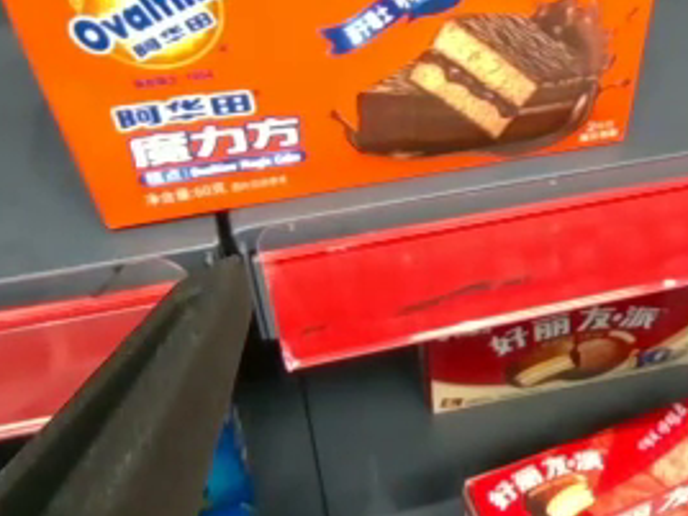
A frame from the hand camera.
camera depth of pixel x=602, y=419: 0.680 metres
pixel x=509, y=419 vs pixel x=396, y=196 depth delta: 0.407 metres
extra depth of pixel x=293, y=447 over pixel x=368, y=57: 0.445 metres
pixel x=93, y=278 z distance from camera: 0.284 metres
